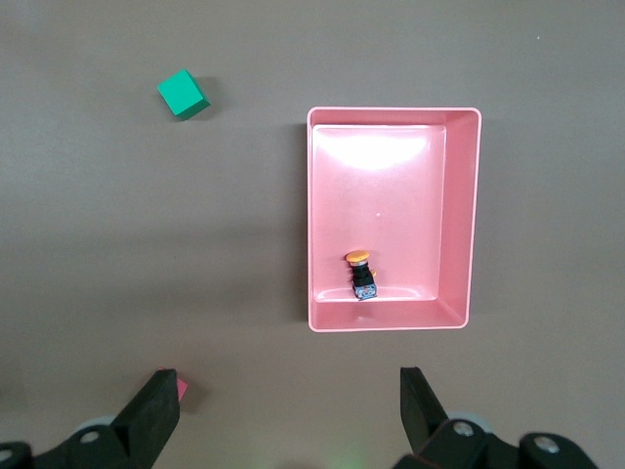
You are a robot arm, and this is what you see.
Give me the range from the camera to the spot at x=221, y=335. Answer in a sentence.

From where the picture was taken, the spot at x=221, y=335 is about 661 mm away.

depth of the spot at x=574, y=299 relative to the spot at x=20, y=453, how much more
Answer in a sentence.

Along the optical axis, the spot at x=574, y=299 lies beyond the spot at x=20, y=453 by 576 mm.

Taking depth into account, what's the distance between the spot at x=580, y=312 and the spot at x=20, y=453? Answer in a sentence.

The straight-line distance between the spot at x=580, y=312 and the spot at x=20, y=453 is 808 mm.

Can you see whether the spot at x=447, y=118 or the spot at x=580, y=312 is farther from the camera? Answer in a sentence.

Between the spot at x=447, y=118 and the spot at x=580, y=312, the object deeper in the scene is the spot at x=580, y=312.

